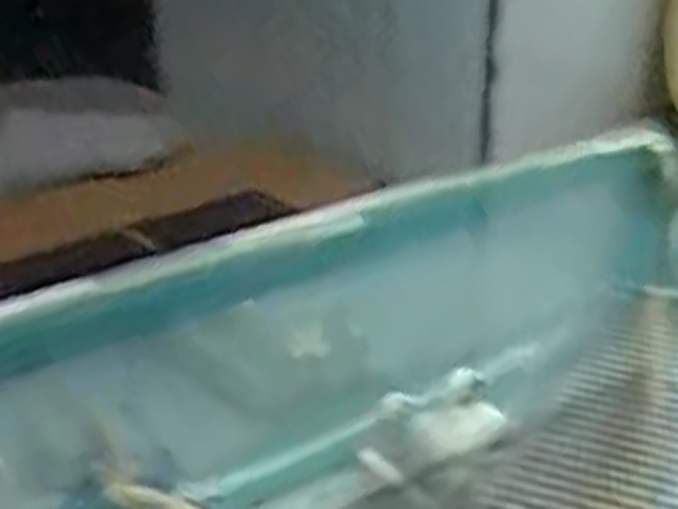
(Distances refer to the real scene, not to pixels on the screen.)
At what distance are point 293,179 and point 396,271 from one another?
23.79 inches

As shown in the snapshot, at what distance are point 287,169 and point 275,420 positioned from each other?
22.71 inches

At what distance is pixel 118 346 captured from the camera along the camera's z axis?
0.637 metres

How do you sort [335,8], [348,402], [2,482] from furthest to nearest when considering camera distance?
[335,8]
[348,402]
[2,482]

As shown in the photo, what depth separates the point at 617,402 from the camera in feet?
1.620

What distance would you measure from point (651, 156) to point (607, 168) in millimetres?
37

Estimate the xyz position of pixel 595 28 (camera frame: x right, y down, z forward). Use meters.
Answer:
(0.249, -0.219, 1.160)

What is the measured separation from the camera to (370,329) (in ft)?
2.584

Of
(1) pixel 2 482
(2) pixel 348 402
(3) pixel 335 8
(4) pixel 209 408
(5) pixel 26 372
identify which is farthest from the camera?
(3) pixel 335 8

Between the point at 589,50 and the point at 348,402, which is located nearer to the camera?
the point at 348,402

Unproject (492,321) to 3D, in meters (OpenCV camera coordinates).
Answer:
(0.109, 0.047, 0.845)

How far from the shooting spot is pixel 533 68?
1186 millimetres

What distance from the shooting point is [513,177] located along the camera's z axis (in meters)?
0.767

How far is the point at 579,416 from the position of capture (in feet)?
1.588

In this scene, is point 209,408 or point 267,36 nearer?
point 209,408

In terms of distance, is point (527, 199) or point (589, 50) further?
point (589, 50)

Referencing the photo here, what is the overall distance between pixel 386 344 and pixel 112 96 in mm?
577

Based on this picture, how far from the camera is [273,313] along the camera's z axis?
0.713 meters

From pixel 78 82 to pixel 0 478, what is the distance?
24.59 inches

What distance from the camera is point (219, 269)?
653 millimetres

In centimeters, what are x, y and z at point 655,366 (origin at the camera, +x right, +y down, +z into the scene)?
(13.9, 4.9, 51.7)

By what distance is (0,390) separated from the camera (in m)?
0.602

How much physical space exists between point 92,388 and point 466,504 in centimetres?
28.3
